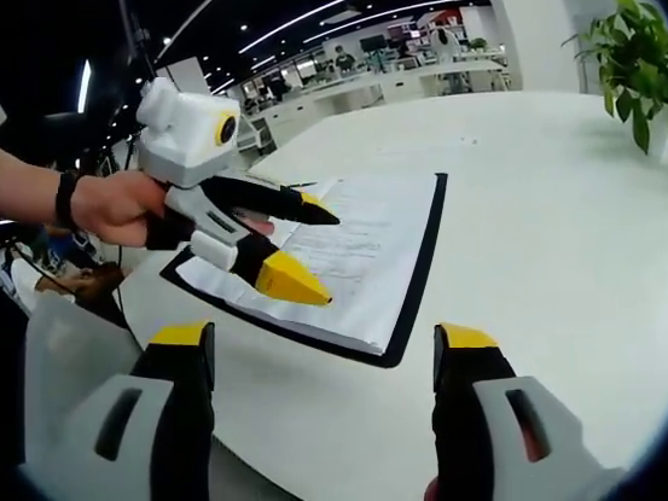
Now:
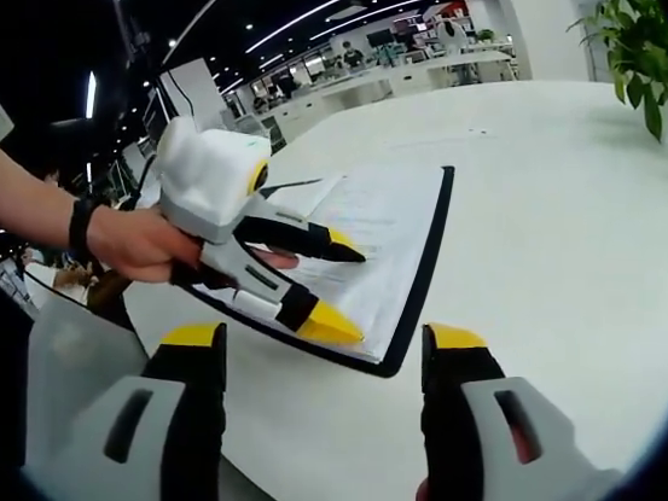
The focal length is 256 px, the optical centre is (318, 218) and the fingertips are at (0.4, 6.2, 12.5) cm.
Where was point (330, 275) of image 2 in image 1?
[332, 272]
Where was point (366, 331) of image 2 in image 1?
[367, 324]
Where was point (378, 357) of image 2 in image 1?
[381, 350]
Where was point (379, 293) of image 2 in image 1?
[378, 289]
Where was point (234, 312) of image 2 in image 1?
[221, 300]
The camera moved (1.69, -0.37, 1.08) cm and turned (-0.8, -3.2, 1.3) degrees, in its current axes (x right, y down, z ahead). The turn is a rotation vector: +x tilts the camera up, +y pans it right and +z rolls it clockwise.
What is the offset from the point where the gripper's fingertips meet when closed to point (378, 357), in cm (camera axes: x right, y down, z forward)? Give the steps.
Same point in image 1: (381, 350)
Lens distortion: large, but it has little effect on this depth
Corrected for the turn = (381, 350) rotated by (0.8, 3.2, -1.3) degrees = (399, 346)
Disparity in x = 399 - 378 = 21 px
Pixels from centre = 399 - 318 = 81 px
Depth = (focal length * move right - pixels from centre * move ahead) / disparity = (256 * 1.69 - 81 * 1.08) / 21 = (432.64 - 87.48) / 21 = 345.16 / 21 = 16.4 cm
Right of the camera ~ 4.4 cm
Down from the camera ~ 10.2 cm
From the fingertips = (right, down, depth) - fingertips = (4.4, 10.2, 16.4) - (0.4, 6.2, 12.5) = (4.0, 4.0, 3.9) cm
Would the fingertips close on that exact spot? no
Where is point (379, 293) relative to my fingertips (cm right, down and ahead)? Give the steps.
Same point in image 1: (378, 289)
Lens distortion: small
Corrected for the turn = (378, 289) rotated by (0.8, 3.2, -1.3) degrees = (395, 285)
Disparity in x = 395 - 379 = 16 px
Pixels from centre = 395 - 318 = 77 px
Depth = (focal length * move right - pixels from centre * move ahead) / disparity = (256 * 1.69 - 77 * 1.08) / 16 = (432.64 - 83.16) / 16 = 349.48 / 16 = 21.8 cm
Right of the camera ~ 5.5 cm
Down from the camera ~ 6.8 cm
From the fingertips = (right, down, depth) - fingertips = (5.5, 6.8, 21.8) - (0.4, 6.2, 12.5) = (5.1, 0.6, 9.3) cm
Would the fingertips close on that exact spot? no
